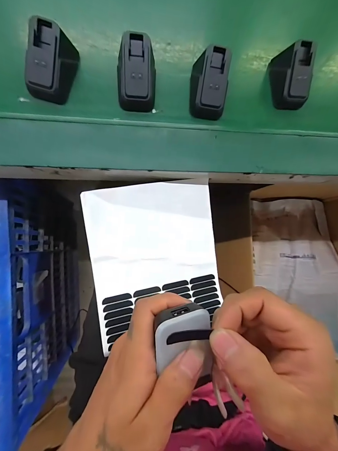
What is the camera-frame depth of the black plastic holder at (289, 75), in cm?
27.7
